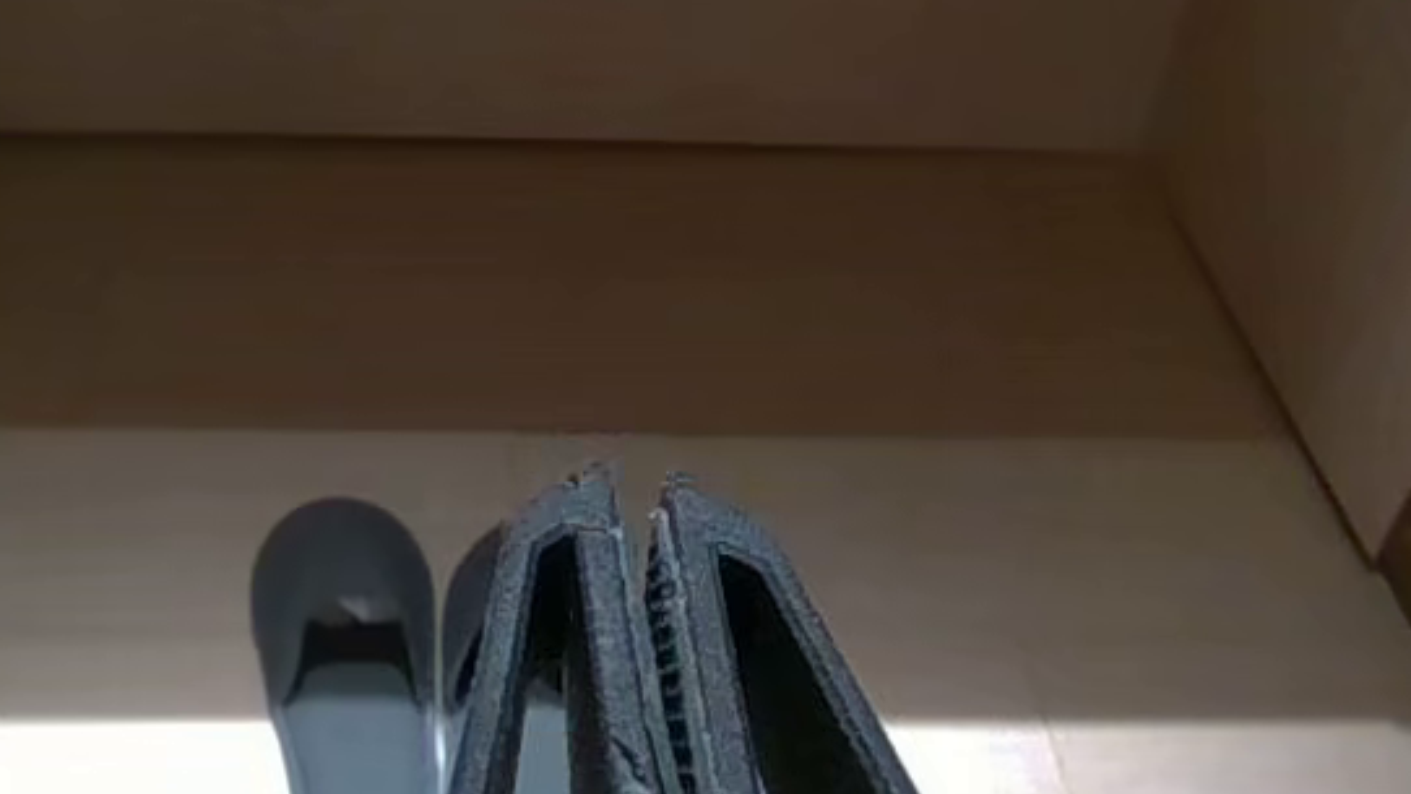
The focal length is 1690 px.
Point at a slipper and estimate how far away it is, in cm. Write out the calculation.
Position in the image: (331, 594)
Opposite edges: (267, 686), (434, 677)
Apparent size = sqrt((434 - 267)**2 + (686 - 677)**2) = 167 px
Physical size ~ 9.7 cm
Depth = focal length * physical size / apparent size = 1690 * 9.7 / 167 = 98.2 cm
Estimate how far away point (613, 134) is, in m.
1.45
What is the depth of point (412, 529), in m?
1.10
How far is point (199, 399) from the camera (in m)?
1.20
